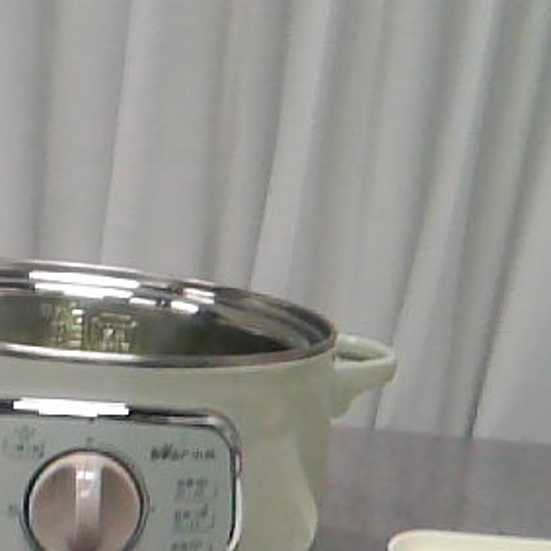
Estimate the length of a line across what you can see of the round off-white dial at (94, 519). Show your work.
Actual size ≈ 4.0 cm
Opposite edges: (43, 468), (124, 549)
Size in the image = √((124 − 43)² + (549 − 468)²) = 115 px
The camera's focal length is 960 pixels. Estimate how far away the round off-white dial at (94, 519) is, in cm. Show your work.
Depth = focal length × actual size ÷ size in the image = 960 × 4.0 ÷ 115 = 33.4 cm
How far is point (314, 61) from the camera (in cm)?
72.3
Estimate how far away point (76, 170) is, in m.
0.77
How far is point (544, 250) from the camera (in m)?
0.78
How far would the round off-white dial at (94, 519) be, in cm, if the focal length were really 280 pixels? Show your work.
Depth = focal length × actual size ÷ size in the image = 280 × 4.0 ÷ 115 = 9.7 cm
